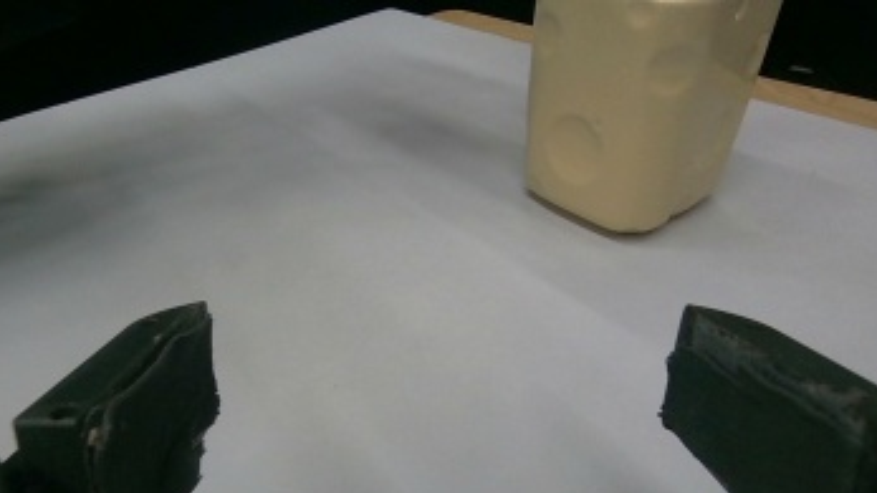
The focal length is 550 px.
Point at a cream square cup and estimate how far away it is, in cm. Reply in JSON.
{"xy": [635, 102], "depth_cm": 22.6}
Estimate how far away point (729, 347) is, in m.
0.08
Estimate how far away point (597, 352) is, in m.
0.22
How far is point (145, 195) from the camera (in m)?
0.36
